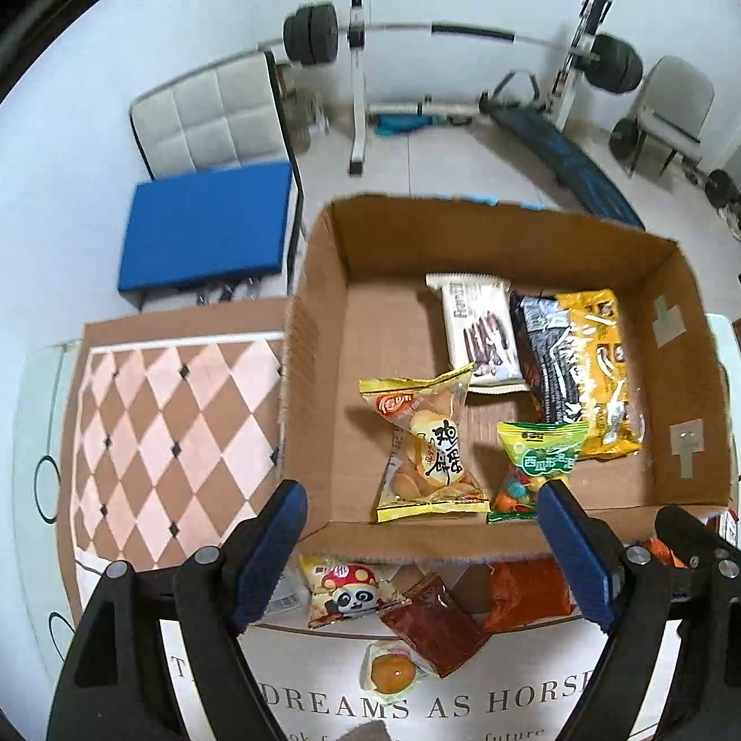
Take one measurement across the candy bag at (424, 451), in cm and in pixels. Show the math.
True size ≈ 10.2 cm
Edges: (416, 380), (431, 512)
Size in the image = √((431 - 416)² + (512 - 380)²) = 133 px
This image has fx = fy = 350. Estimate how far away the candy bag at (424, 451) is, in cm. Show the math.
Distance = focal length × true size / size in the image = 350 × 10.2 / 133 = 26.8 cm
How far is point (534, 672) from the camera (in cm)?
24.0
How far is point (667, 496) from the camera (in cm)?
26.9
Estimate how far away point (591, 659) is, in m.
0.24
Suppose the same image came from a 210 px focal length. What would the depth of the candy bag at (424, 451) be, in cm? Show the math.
Distance = focal length × true size / size in the image = 210 × 10.2 / 133 = 16.1 cm
